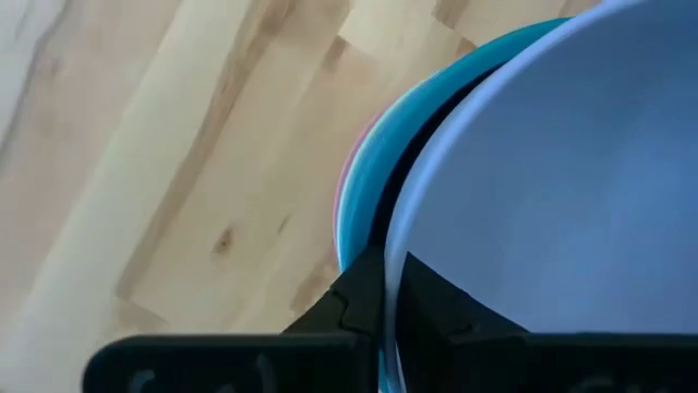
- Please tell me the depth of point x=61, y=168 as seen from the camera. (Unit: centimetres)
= 21.8
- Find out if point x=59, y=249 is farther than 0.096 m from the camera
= yes
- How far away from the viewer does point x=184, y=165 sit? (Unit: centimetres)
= 22.5
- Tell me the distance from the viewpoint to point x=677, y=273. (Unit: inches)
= 5.1
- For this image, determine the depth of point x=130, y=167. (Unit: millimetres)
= 222
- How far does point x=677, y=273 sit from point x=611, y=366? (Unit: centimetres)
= 13.6
